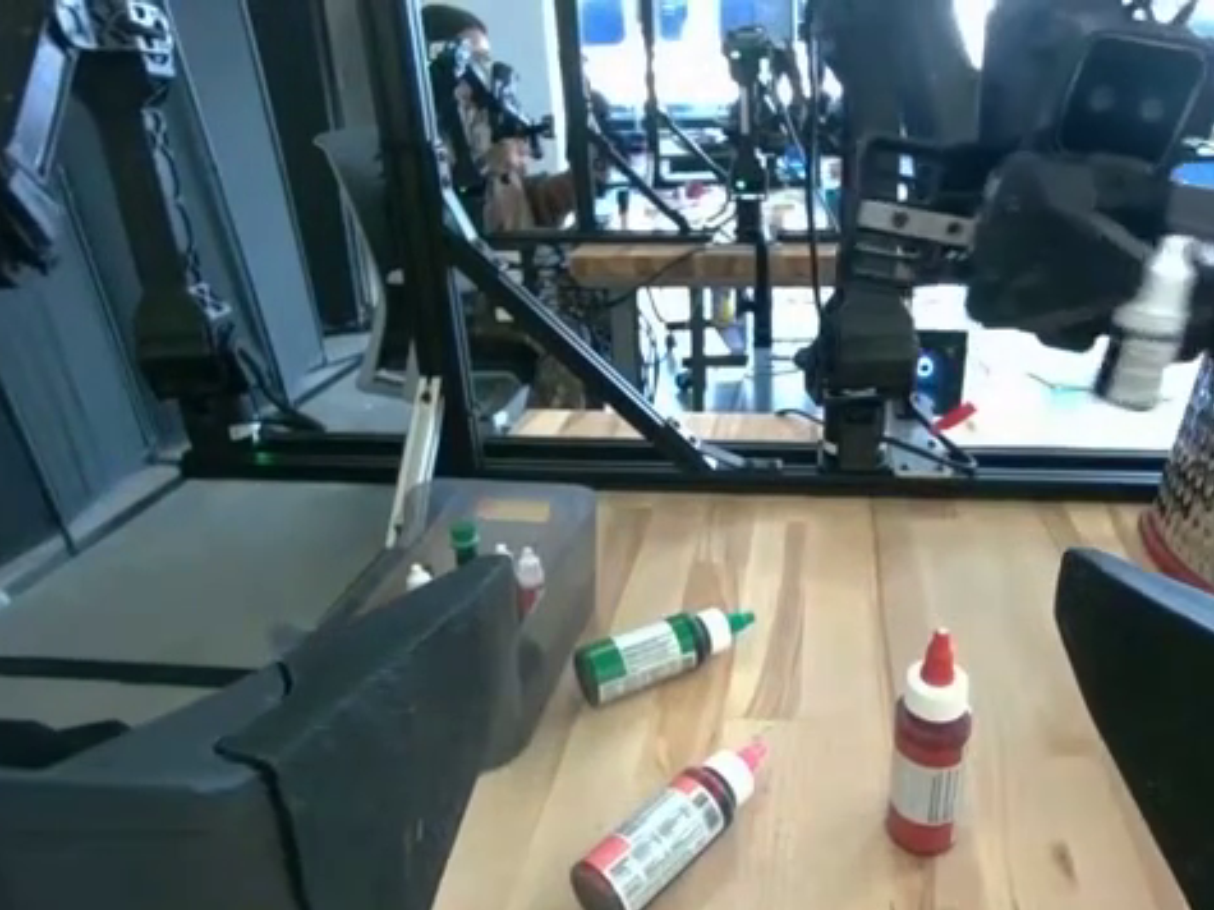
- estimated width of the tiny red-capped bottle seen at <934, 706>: 3.0 cm
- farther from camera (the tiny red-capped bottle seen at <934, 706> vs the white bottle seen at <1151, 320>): the tiny red-capped bottle
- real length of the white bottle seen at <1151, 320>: 4.8 cm
